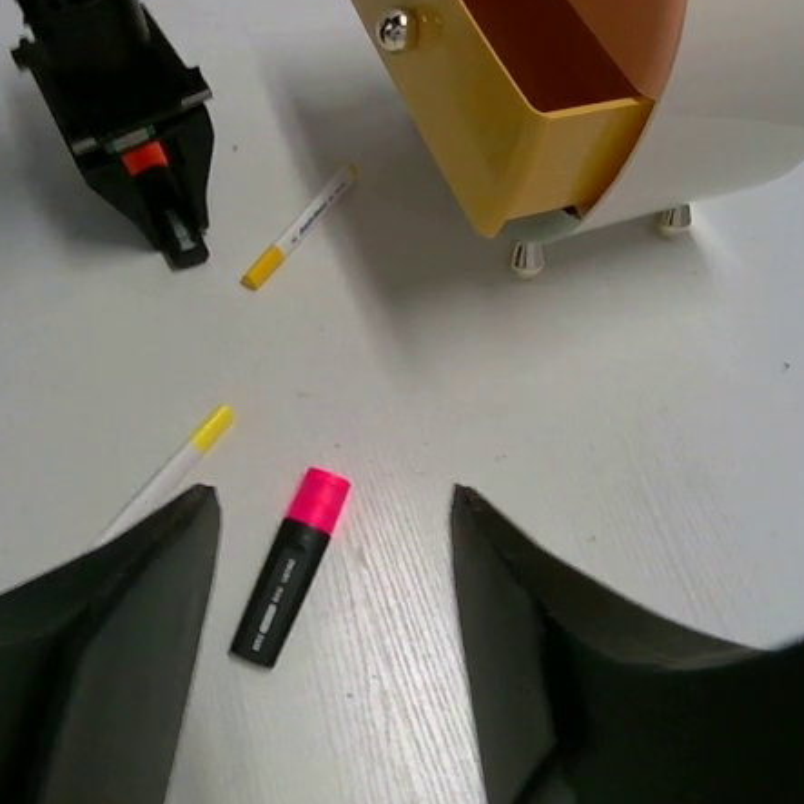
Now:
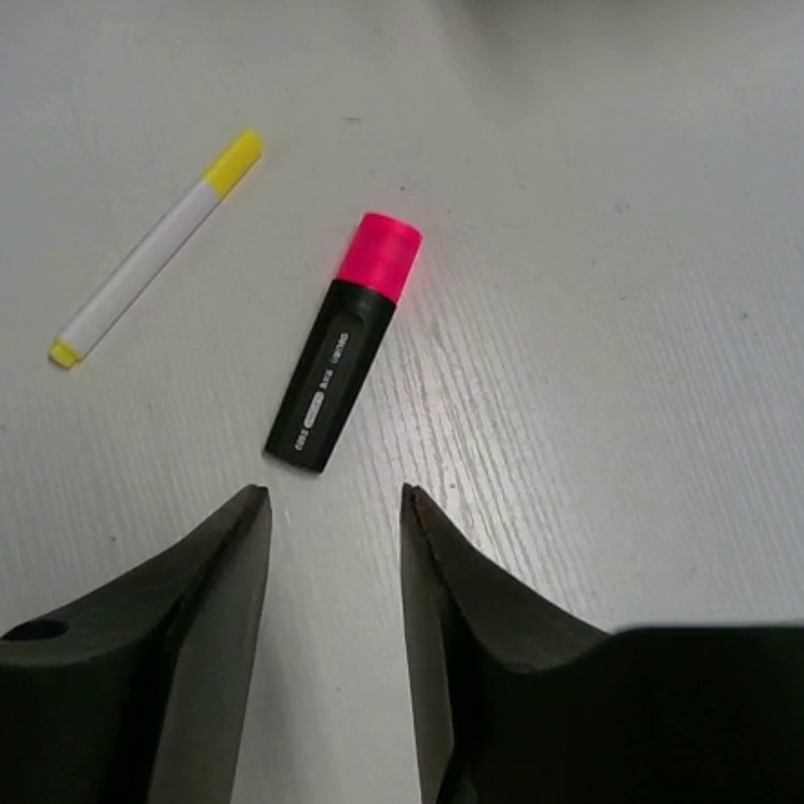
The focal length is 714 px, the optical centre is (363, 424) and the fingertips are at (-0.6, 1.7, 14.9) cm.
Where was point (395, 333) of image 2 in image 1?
[330, 556]
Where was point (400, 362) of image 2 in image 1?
[334, 578]
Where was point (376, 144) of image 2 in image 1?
[318, 413]
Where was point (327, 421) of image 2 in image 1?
[278, 627]
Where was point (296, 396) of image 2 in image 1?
[255, 608]
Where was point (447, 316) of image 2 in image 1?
[370, 543]
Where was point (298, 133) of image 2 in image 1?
[261, 405]
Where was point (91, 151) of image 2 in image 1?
[109, 419]
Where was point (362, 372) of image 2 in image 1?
[304, 589]
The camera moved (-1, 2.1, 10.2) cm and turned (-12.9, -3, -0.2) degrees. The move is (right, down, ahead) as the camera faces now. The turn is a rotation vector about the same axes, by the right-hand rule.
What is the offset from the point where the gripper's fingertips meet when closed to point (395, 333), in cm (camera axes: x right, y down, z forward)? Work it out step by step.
Match in image 1: (330, 556)
Lens distortion: small
Without the rotation = (330, 556) rotated by (12.9, 3, 0.2) degrees = (368, 394)
Disparity in y = 394 - 333 = 61 px
Pixels from centre = 394 - 424 = -30 px
Depth = (focal length * move down - pixels from centre * move ahead) / disparity = (714 * 2.1 - (-30) * 10.2) / 61 = (1499.4 - (-306)) / 61 = 1805.4 / 61 = 29.6 cm
Right of the camera = (x - centre x) * depth / focal length = (395 - 363) * 29.6 / 714 = 1.3 cm
Down from the camera = (y - centre y) * depth / focal length = (333 - 424) * 29.6 / 714 = -3.8 cm
From the fingertips = (right, down, depth) - fingertips = (1.3, -3.8, 29.6) - (-0.6, 1.7, 14.9) = (1.9, -5.5, 14.7) cm
Between the fingers? no
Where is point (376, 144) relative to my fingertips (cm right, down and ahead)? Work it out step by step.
Match in image 1: (318, 413)
Lens distortion: small
Without the rotation = (318, 413) rotated by (12.9, 3, 0.2) degrees = (355, 249)
Disparity in y = 249 - 144 = 105 px
Pixels from centre = 249 - 424 = -175 px
Depth = (focal length * move down - pixels from centre * move ahead) / disparity = (714 * 2.1 - (-175) * 10.2) / 105 = (1499.4 - (-1785)) / 105 = 3284.4 / 105 = 31.3 cm
Right of the camera = (x - centre x) * depth / focal length = (376 - 363) * 31.3 / 714 = 0.6 cm
Down from the camera = (y - centre y) * depth / focal length = (144 - 424) * 31.3 / 714 = -12.3 cm
From the fingertips = (right, down, depth) - fingertips = (0.6, -12.3, 31.3) - (-0.6, 1.7, 14.9) = (1.2, -14.0, 16.4) cm
Between the fingers? no
